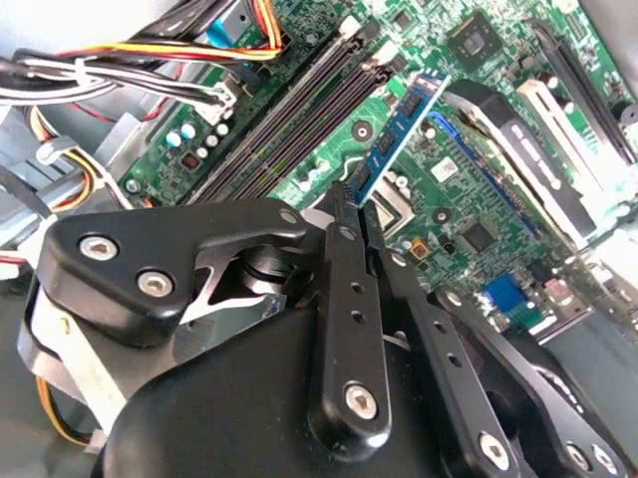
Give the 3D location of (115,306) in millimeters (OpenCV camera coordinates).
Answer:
(-35, 12, 68)

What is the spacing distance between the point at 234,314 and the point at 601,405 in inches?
8.25

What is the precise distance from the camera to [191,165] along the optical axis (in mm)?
224

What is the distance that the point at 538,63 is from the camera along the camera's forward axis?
20.6cm

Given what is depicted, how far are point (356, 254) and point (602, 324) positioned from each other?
19.4 centimetres

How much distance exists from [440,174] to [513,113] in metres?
0.09

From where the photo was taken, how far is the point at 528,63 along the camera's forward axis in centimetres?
20.3

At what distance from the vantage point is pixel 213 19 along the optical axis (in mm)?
155

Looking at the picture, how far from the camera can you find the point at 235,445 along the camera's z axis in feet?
0.19

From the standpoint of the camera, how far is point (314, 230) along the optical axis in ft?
0.43

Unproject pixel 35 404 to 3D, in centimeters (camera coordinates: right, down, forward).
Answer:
(-16.1, 9.6, 22.2)

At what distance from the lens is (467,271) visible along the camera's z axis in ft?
0.89

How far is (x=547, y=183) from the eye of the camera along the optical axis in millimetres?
164

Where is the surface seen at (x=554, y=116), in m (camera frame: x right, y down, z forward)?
(0.124, -0.063, 0.205)

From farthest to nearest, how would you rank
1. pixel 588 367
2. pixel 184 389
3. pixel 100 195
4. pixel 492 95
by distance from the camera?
pixel 100 195 → pixel 588 367 → pixel 492 95 → pixel 184 389

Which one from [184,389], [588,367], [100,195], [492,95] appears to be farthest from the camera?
[100,195]

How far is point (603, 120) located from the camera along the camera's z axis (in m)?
0.21

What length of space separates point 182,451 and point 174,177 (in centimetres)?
20.3

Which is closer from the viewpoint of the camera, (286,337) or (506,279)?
(286,337)

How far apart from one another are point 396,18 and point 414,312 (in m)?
0.16

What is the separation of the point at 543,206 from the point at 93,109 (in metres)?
0.24

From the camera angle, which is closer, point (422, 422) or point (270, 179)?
point (422, 422)

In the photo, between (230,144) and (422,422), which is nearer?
(422,422)
